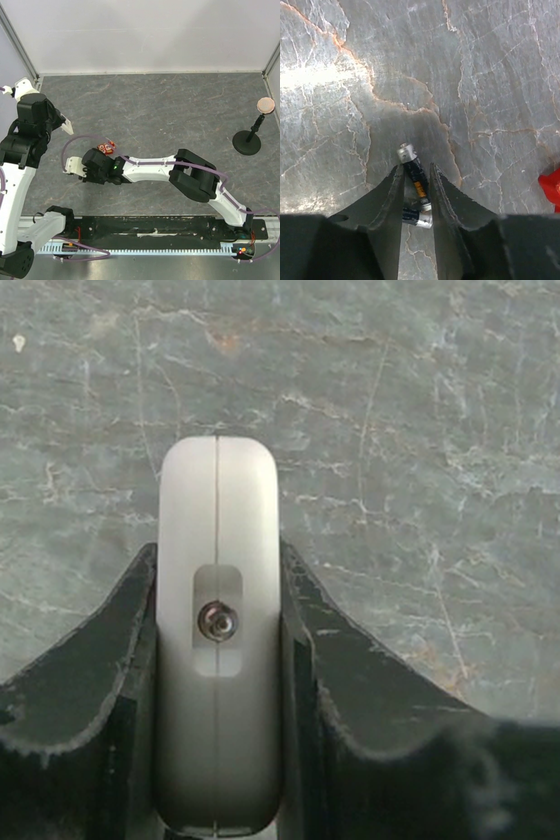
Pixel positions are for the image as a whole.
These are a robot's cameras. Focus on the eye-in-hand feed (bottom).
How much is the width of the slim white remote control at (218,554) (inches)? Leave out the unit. 0.7
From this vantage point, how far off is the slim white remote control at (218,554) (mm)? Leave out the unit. 109
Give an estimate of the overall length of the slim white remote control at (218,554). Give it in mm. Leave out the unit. 54
